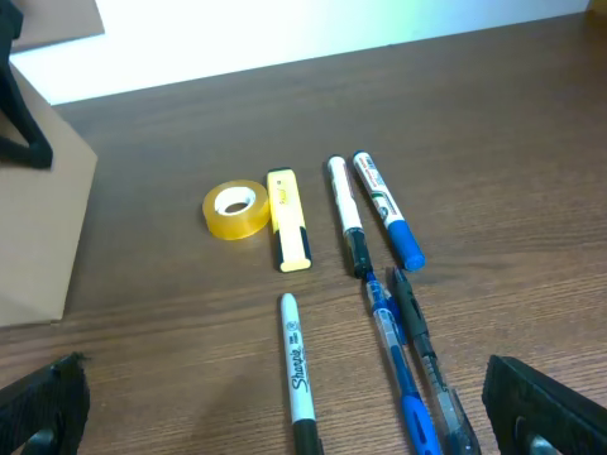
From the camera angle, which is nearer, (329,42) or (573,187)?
(573,187)

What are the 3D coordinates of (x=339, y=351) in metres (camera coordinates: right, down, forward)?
(0.022, 0.076, 0.252)

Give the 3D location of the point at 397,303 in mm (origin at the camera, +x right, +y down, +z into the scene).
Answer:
(61, 50, 270)

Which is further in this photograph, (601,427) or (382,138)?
(382,138)

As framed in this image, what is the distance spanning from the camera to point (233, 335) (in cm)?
26.7

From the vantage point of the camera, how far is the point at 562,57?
51.7cm

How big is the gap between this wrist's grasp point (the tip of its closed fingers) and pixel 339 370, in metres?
0.16

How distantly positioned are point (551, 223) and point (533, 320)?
9.6 cm

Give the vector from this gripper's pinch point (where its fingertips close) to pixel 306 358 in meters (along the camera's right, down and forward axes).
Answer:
(0.005, 0.045, 0.156)

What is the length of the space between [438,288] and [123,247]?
0.25 metres

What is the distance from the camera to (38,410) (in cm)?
7.4

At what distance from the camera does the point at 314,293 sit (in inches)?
11.23

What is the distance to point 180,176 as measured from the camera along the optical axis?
1.321 ft

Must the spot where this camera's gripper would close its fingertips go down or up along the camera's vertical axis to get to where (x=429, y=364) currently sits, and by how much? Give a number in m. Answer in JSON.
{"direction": "down", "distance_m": 0.044}

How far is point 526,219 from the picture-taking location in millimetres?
320

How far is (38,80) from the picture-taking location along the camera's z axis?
0.54m

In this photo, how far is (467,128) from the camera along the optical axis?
0.42 m

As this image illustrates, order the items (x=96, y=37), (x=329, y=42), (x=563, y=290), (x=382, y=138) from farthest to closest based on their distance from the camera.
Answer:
(x=329, y=42), (x=96, y=37), (x=382, y=138), (x=563, y=290)

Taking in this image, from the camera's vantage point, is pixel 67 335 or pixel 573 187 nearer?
pixel 67 335

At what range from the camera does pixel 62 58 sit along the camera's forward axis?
1.718 ft

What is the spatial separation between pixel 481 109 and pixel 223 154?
0.28 m

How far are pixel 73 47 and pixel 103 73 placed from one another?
4.5 cm

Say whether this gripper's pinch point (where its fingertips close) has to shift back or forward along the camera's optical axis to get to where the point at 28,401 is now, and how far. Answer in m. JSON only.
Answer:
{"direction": "back", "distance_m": 0.023}

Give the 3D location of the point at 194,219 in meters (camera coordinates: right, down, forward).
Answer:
(-0.095, -0.007, 0.354)

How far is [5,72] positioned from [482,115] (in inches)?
16.24

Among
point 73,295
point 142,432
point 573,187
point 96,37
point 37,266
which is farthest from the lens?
point 96,37

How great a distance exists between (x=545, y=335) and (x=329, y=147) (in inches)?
9.91
